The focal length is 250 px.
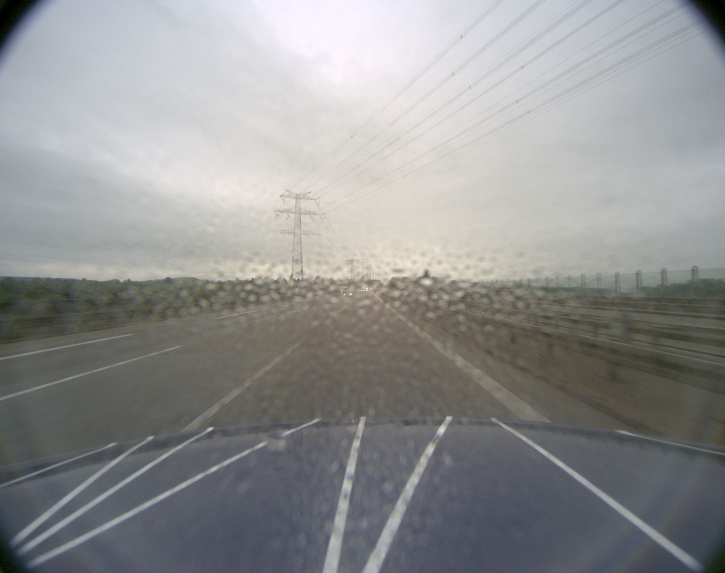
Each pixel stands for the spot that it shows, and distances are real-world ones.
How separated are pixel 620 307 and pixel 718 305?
23.6ft

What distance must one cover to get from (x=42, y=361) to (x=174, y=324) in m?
7.93

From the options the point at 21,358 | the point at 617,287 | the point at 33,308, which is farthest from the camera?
the point at 617,287

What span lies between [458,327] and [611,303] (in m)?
25.1

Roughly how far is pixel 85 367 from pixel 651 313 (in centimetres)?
3416

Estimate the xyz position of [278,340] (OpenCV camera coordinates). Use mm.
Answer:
(-3066, 1827, 9086)

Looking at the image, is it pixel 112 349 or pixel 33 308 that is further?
pixel 33 308

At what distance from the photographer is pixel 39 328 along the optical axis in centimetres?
1197

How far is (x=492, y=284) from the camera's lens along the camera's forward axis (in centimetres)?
5160

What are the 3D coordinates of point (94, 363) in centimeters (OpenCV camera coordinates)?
(-703, 192, 665)

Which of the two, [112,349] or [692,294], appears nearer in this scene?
[112,349]

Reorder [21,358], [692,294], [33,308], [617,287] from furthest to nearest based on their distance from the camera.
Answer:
[617,287]
[692,294]
[33,308]
[21,358]

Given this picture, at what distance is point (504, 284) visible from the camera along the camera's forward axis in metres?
47.4

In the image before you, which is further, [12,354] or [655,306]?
[655,306]

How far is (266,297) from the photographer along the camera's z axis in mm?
38684

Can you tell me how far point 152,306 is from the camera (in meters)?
18.3

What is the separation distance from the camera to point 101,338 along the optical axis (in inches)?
406

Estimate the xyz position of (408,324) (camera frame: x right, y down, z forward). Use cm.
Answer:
(220, 171, 1255)

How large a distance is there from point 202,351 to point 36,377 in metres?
3.09

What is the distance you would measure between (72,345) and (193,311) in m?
13.6

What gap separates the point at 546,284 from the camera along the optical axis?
35900 mm

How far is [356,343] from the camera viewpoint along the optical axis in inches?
310

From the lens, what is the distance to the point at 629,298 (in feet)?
80.7
